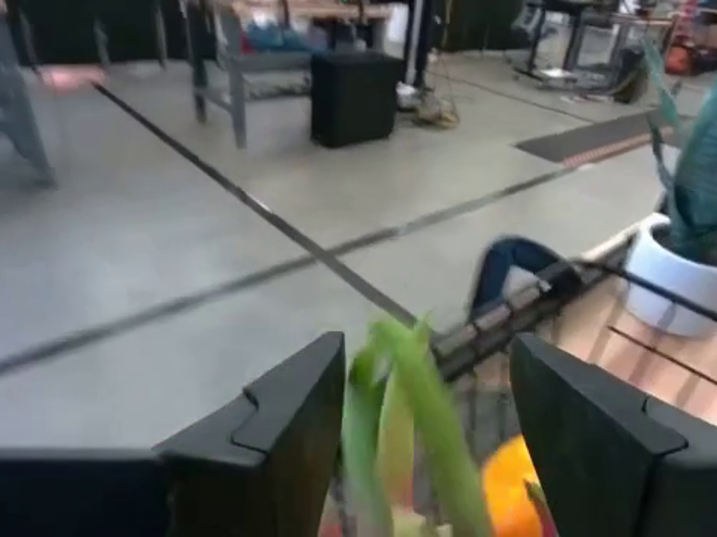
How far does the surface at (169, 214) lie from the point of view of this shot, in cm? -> 232.5
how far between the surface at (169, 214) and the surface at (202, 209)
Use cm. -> 14.7
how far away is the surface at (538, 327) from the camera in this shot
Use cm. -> 41.9
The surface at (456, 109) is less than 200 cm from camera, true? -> no
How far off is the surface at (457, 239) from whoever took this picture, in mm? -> 2250
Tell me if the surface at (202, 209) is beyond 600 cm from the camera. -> no
